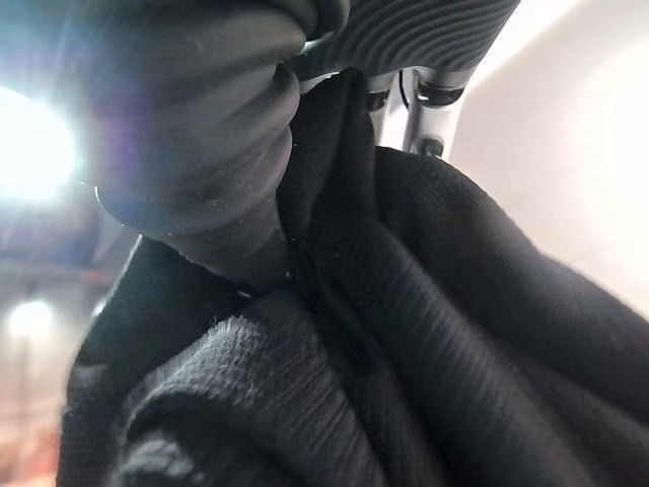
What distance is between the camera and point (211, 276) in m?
0.074

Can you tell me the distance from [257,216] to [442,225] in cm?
4.3

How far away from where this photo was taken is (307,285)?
0.070 meters

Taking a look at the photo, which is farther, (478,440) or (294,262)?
(294,262)

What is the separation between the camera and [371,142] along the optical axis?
0.084m

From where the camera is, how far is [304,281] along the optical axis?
0.231 ft

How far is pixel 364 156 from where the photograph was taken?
0.268 feet

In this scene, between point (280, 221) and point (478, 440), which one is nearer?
point (478, 440)

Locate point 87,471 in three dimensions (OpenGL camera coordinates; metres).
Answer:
(-0.044, -0.042, -0.062)

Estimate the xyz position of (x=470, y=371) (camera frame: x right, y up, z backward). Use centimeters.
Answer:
(2.7, -1.9, -5.4)

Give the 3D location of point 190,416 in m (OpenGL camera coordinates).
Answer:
(-0.020, -0.026, -0.052)

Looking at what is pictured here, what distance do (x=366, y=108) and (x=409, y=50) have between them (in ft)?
0.057

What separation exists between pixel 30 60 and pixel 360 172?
0.062 m

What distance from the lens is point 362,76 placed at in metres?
0.086

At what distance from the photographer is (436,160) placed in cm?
8.3

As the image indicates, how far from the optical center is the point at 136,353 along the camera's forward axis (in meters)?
0.069

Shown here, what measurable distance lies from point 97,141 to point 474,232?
74 millimetres

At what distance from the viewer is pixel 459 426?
52 millimetres

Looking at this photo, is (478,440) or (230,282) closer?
(478,440)

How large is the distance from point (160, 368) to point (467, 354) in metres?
0.060

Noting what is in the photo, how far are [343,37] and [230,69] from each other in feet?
0.133
